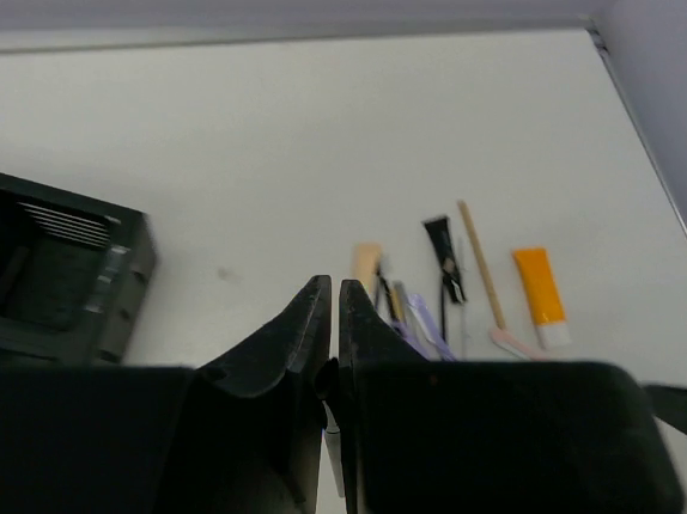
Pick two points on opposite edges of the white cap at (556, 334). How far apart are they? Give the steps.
Actual span ≈ 3.6 cm
Endpoints: (538, 338), (569, 332)
Apparent span = √((569 - 538)² + (338 - 332)²) = 32 px
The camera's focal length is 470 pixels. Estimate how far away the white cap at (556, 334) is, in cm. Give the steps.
Depth = focal length × actual span / apparent span = 470 × 3.6 / 32 = 52.9 cm
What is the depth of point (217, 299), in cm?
44.7
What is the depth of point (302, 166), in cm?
52.1
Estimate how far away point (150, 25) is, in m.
0.492
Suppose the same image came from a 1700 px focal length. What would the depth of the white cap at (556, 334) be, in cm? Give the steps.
Depth = focal length × actual span / apparent span = 1700 × 3.6 / 32 = 191.2 cm
